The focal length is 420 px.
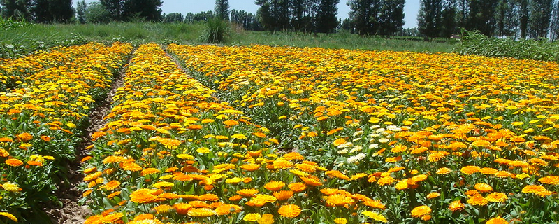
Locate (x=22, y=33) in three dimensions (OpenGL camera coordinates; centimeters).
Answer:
(-876, 268, -1428)

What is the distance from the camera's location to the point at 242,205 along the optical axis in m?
2.64

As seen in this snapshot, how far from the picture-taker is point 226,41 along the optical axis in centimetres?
2297

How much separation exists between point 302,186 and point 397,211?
2.38 ft

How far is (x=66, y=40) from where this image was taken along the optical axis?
667 inches

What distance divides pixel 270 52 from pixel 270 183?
11.4m

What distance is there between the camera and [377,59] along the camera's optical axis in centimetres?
1224

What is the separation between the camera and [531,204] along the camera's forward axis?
262 cm

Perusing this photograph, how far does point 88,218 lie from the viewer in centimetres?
227

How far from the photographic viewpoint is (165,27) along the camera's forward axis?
28.4m

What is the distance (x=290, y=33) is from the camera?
26078mm

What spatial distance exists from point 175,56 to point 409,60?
8.83 meters

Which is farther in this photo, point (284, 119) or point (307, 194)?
point (284, 119)

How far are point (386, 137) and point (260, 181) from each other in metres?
1.34

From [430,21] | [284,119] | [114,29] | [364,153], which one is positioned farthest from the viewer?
[430,21]

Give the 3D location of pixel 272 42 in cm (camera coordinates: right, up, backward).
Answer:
(-38, 356, -2141)

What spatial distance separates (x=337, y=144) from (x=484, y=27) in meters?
58.2

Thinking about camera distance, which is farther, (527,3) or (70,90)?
(527,3)

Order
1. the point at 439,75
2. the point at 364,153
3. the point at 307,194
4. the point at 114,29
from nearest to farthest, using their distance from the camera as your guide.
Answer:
the point at 307,194 < the point at 364,153 < the point at 439,75 < the point at 114,29

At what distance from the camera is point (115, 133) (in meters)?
4.23

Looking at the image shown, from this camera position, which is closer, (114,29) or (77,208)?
(77,208)

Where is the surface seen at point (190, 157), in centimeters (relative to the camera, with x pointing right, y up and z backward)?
(-65, -33, -304)

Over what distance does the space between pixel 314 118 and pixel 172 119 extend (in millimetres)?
1687
